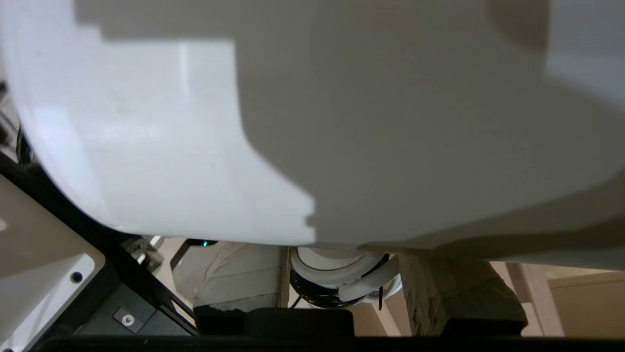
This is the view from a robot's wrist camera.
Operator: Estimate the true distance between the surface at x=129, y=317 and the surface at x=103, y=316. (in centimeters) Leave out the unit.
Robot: 2.2
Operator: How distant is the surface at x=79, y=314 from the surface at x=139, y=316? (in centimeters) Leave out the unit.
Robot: 5.0
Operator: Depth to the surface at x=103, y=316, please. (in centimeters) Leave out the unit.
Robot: 29.7
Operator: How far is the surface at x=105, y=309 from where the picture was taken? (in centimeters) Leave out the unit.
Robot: 29.8
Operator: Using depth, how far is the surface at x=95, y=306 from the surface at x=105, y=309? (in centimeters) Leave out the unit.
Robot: 0.9
